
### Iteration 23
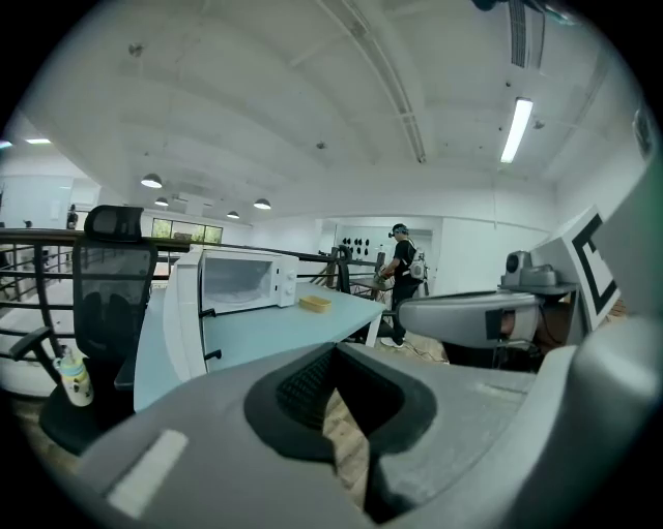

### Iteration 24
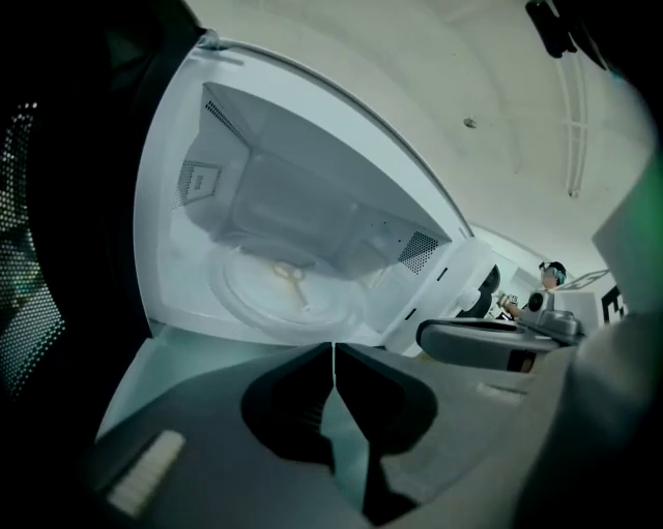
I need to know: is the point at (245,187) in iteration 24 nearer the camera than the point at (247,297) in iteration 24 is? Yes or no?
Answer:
No.
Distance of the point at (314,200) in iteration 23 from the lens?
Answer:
4.43 meters.
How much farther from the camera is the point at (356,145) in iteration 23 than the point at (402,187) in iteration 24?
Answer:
2.82 meters.
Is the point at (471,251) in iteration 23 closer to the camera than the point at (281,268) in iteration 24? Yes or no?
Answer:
No.
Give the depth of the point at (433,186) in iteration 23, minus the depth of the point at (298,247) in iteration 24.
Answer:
2.41 meters.
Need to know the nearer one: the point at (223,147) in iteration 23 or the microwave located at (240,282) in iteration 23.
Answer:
The microwave located at (240,282) in iteration 23.
